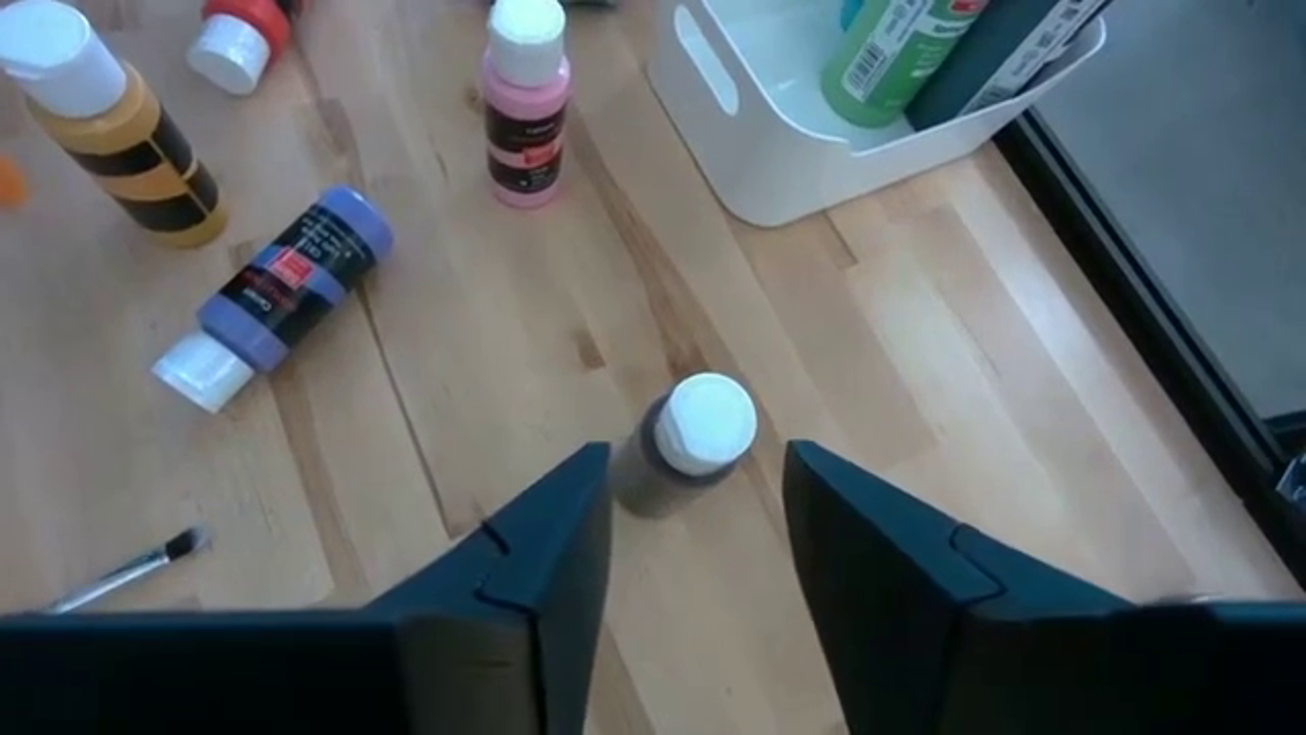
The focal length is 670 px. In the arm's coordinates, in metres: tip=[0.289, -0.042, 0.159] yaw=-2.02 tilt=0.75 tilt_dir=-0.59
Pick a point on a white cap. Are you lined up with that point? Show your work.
White cap: at (690, 437)
Going straight down, the gripper lands at: (619, 565)
Error right in the picture ~ 0.011 m
Error up in the picture ~ 0.026 m
Picture right, in the arm's axes = (cos(yaw), sin(yaw)) = (cos(-2.02), sin(-2.02)) = (-0.434, -0.901)
Picture up, in the arm's axes = (-sin(yaw), cos(yaw)) = (0.901, -0.434)
Move = error right * picture right + error up * picture up = 0.011 * (-0.434, -0.901) + 0.026 * (0.901, -0.434) = (0.019, -0.021) m
Target = tip + move = (0.289, -0.042) + (0.019, -0.021) = (0.308, -0.063) m
Length of the move = sqrt(0.019**2 + (-0.021)**2) = 0.028 m
Lined up (within 0.02 m)? 0.028 >= 0.02, so no
